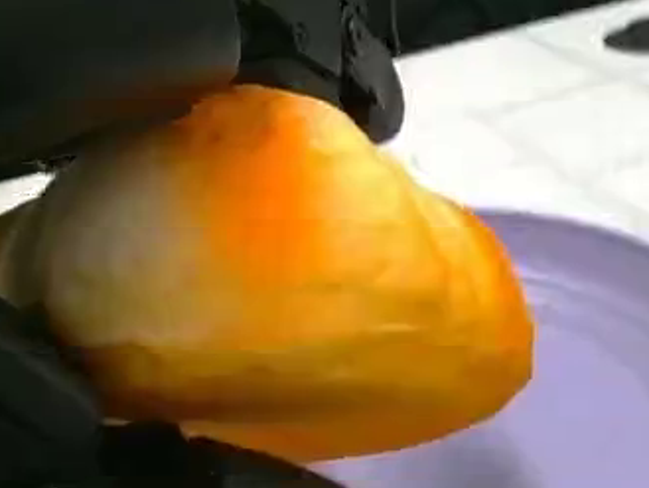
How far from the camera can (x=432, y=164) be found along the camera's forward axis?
406mm

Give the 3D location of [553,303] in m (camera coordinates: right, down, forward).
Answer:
(0.077, 0.021, 0.272)

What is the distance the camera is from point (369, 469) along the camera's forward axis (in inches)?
8.74

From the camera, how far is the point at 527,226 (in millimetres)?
287

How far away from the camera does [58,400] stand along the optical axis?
0.275 ft

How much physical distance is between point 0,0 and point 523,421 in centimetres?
20.2

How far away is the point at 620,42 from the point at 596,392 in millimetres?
359

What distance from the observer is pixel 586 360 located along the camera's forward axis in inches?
9.85

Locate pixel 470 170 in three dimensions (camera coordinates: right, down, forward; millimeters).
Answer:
(71, -35, 393)

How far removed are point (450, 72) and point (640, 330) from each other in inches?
12.23

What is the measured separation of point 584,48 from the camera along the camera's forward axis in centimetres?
53.3

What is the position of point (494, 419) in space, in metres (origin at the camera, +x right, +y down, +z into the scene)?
(0.050, 0.053, 0.234)

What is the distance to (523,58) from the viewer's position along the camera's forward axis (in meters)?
0.535

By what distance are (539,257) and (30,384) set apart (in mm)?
227

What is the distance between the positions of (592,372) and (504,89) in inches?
10.93

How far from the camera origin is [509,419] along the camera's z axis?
233mm

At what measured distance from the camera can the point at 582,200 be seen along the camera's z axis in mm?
354
